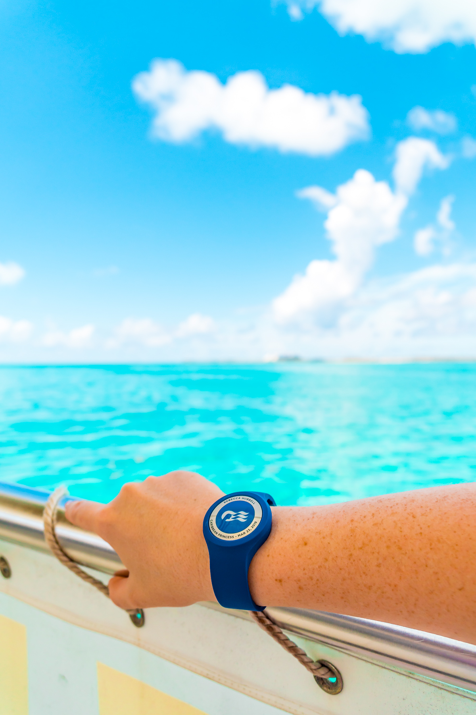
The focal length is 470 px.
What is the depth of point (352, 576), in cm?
22.8
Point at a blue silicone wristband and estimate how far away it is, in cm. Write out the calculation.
Position in the image: (236, 553)
Edges: (226, 607), (248, 491)
Size in pixels = sqrt((248 - 226)^2 + (607 - 491)^2) = 118 px
Physical size: about 6.3 cm
Distance = focal length * physical size / size in pixels = 470 * 6.3 / 118 = 25.1 cm
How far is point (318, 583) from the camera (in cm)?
24.0
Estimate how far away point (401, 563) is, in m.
0.21
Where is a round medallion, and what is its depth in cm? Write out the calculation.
Position in the image: (235, 518)
Edges: (210, 530), (260, 505)
Size in pixels = sqrt((260 - 210)^2 + (530 - 505)^2) = 56 px
Physical size: about 3.2 cm
Distance = focal length * physical size / size in pixels = 470 * 3.2 / 56 = 26.9 cm
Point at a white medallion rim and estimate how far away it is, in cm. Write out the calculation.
Position in the image: (244, 530)
Edges: (211, 531), (260, 505)
Size in pixels = sqrt((260 - 211)^2 + (531 - 505)^2) = 55 px
Physical size: about 3.1 cm
Distance = focal length * physical size / size in pixels = 470 * 3.1 / 55 = 26.5 cm
